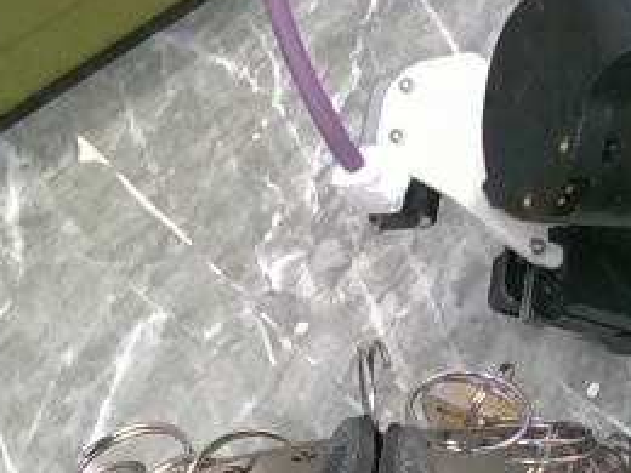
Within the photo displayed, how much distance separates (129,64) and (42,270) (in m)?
0.14

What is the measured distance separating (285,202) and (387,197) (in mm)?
190

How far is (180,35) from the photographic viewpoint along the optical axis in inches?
22.71

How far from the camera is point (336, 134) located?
0.33 metres

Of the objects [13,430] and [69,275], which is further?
[69,275]

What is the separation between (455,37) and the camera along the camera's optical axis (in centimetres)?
55.9

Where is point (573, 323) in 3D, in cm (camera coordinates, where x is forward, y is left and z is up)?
(33.7, -9.4, -3.2)

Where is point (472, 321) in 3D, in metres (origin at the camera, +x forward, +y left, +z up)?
(0.457, -0.076, -0.041)

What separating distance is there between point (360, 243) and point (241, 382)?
0.309 ft

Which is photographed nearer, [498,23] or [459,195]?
[459,195]

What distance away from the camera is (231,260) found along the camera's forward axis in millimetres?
489

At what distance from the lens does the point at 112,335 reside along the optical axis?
472 millimetres

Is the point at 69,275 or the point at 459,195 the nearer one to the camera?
the point at 459,195

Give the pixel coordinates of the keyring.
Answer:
(501,432)

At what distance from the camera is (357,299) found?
47.0 cm

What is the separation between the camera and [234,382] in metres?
0.45

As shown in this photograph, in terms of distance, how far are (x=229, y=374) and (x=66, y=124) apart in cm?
18.3

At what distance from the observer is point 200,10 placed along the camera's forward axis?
587 mm
